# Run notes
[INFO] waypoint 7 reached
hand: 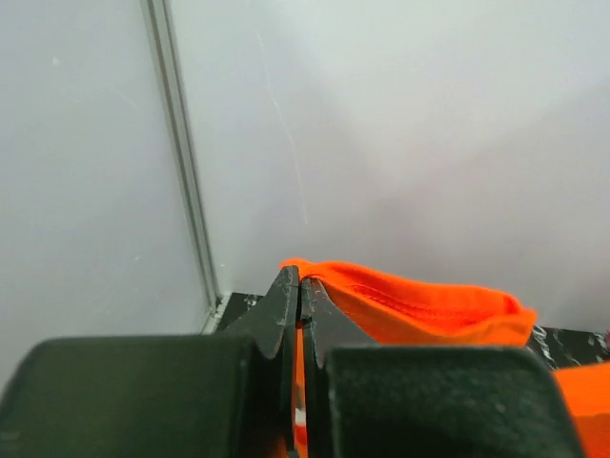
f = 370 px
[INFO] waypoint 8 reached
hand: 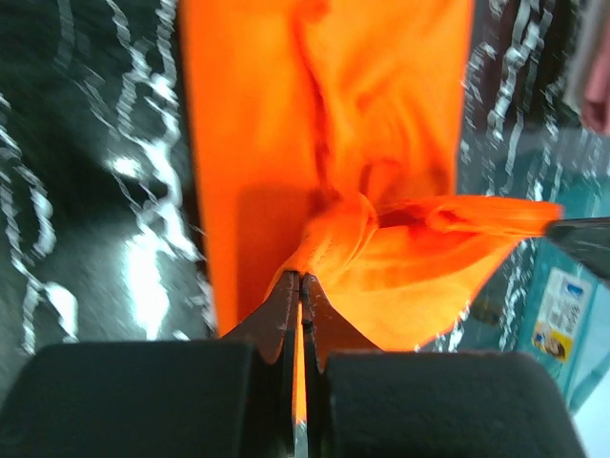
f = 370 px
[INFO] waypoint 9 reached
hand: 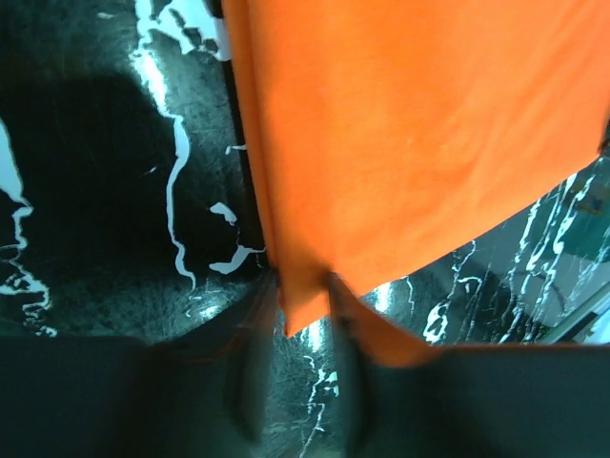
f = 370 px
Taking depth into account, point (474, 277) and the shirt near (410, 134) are 6 inches apart.
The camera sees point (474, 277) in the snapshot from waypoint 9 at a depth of 11 inches.
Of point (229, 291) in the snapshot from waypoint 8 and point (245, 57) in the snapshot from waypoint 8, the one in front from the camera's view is point (245, 57) in the snapshot from waypoint 8.
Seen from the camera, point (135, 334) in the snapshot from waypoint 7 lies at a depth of 24 inches.
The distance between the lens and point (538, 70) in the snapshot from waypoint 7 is 21 inches.
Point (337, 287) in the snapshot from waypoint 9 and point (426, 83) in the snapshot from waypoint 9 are 3 inches apart.
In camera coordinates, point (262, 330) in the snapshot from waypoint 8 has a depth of 3 inches.
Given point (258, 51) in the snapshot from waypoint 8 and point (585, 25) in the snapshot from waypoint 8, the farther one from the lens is point (585, 25) in the snapshot from waypoint 8.
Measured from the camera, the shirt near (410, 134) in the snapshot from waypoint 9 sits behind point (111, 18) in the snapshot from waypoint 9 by 2 inches.
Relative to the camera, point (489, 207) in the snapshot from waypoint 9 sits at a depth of 8 inches.
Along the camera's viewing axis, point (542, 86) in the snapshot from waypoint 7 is 22 inches out.
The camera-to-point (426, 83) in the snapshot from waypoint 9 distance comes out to 5 inches.
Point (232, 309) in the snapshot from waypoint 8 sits 9 inches from the camera.
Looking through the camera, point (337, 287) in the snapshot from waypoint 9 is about 5 inches away.
